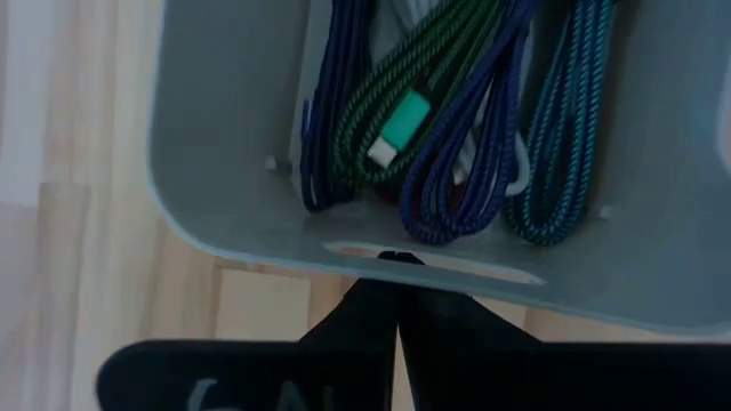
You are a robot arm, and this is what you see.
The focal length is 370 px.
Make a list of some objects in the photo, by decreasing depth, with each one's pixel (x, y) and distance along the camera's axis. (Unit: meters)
dark blue braided cable: [346, 61]; 0.143 m
teal braided cable: [561, 137]; 0.137 m
dark blue braided cable: [427, 187]; 0.129 m
green braided cable: [442, 49]; 0.127 m

